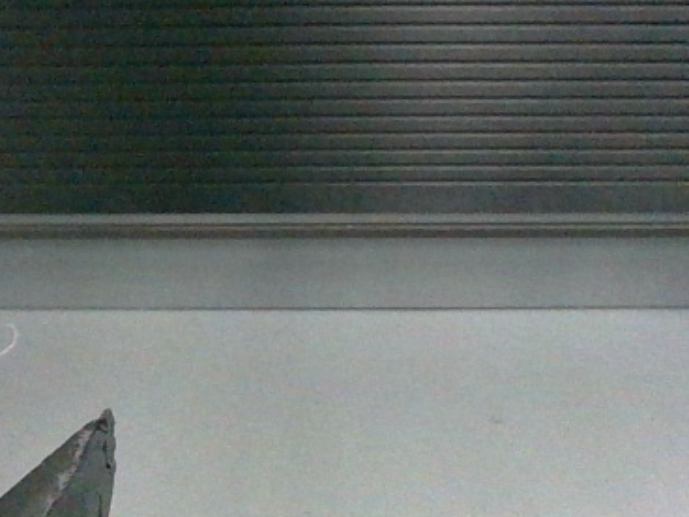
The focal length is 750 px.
Let me know the depth of the spot at x=315, y=113. Measure in centimeters. Roughly is fine. Say it as you would aloud.

Ninety-five centimetres.

Depth of the spot at x=429, y=105 from the viewer (centimeters)? Roughly is fine. Say it as you would aloud.

Ninety-four centimetres.

From this vantage point, how far off is the spot at x=510, y=180 (centimeters)? Roughly is fine. Say it as you would aloud.

Ninety-nine centimetres.

Say the depth of the spot at x=186, y=180. Measure in centimeters. Roughly is fine. Say it as you would aloud.

One hundred centimetres.

Find the distance between the spot at x=680, y=103 and the camera. Measure in centimeters. Roughly is fine. Say it as you would aloud.

Ninety-four centimetres.

Depth estimate for the spot at x=240, y=68, please. Measure in centimeters. Roughly is fine. Say it as you would aloud.

Ninety-two centimetres.

